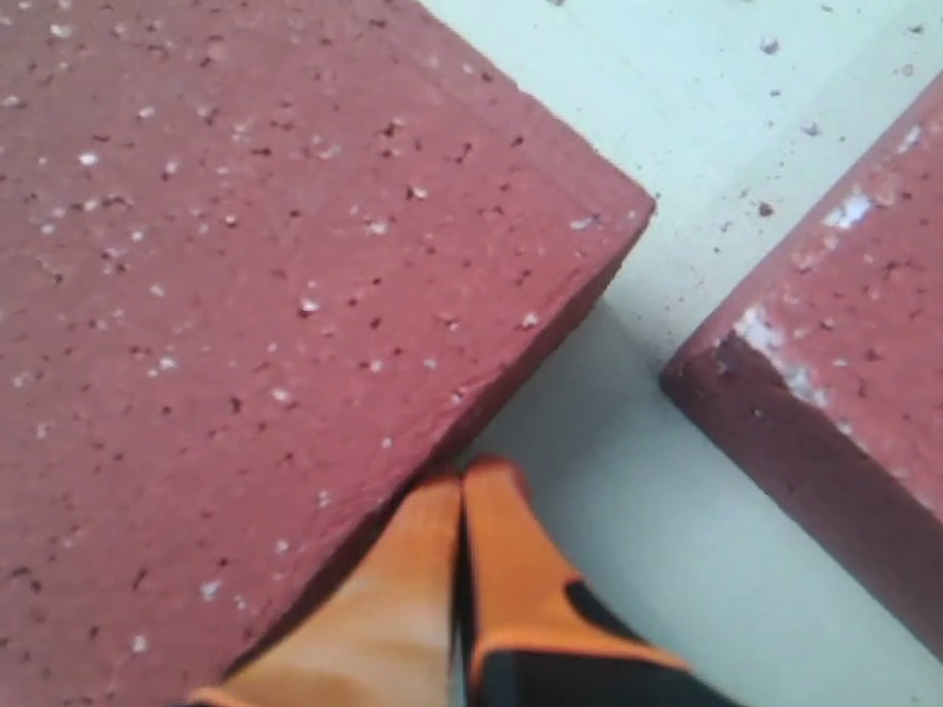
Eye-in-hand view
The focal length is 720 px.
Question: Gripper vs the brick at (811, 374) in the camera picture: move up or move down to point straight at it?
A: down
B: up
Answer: B

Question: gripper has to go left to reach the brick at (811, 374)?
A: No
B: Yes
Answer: A

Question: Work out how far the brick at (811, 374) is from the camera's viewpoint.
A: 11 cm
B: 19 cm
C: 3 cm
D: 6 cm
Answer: A

